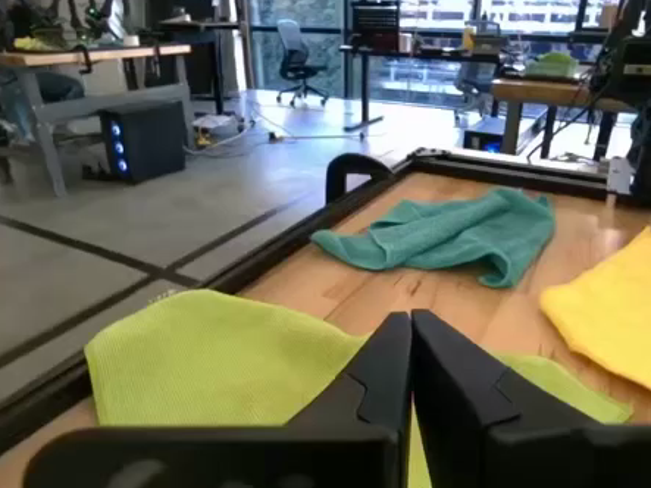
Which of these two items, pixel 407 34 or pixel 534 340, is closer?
pixel 534 340

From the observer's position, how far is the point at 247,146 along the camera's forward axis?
4313 mm

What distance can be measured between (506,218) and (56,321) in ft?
6.229

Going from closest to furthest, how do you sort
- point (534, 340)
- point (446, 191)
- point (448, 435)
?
point (448, 435) < point (534, 340) < point (446, 191)

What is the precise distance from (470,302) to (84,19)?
12.186ft

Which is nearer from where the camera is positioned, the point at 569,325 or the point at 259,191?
the point at 569,325

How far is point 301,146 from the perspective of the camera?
4327mm

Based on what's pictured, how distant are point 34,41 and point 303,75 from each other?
2777 millimetres

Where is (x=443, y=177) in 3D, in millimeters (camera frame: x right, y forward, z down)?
(195, 775, -110)

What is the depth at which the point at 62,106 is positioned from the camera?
309.0 centimetres

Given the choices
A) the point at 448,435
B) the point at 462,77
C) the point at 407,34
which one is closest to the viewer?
the point at 448,435

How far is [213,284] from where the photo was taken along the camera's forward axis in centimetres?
44.4

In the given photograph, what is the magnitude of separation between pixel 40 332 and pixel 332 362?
6.207 feet

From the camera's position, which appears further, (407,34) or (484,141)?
(407,34)

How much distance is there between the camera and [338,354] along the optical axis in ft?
1.159

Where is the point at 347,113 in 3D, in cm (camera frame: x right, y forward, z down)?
(24.6, 509.9, -138.8)

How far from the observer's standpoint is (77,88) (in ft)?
11.064

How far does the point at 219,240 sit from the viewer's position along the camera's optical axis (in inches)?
102.92

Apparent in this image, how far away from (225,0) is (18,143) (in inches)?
89.60

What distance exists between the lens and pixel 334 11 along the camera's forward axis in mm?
4854

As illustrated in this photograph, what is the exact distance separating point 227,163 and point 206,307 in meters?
3.565

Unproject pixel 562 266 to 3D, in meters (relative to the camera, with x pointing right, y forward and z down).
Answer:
(0.255, 0.493, 0.025)

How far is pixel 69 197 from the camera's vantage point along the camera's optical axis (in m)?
3.222
